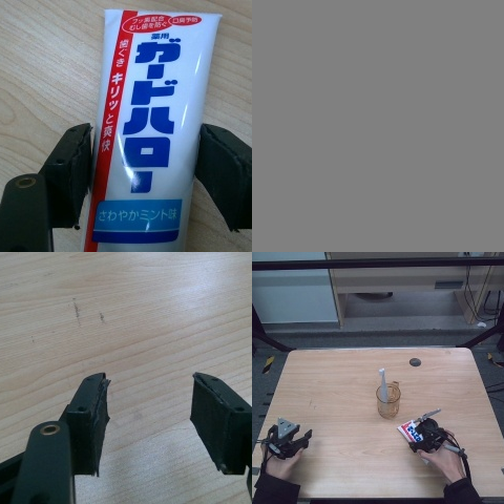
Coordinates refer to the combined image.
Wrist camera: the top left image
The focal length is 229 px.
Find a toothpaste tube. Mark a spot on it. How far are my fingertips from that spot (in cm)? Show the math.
Where the fingertips would meet: pixel (143, 139), depth ≈ 11.2 cm
Toothpaste tube: pixel (150, 120), depth ≈ 8.5 cm
Forward = object depth − fingertip depth = 8.5 − 11.2 = -2.7 cm
Right of the fingertips ≈ 0.0 cm
Down from the fingertips ≈ -0.9 cm
Straight-line distance = √(forward² + right² + down²) = √((-2.7)² + 0.0² + (-0.9)²) = 2.8 cm
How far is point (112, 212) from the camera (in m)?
0.079
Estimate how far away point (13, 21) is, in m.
0.136
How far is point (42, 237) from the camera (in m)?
0.049
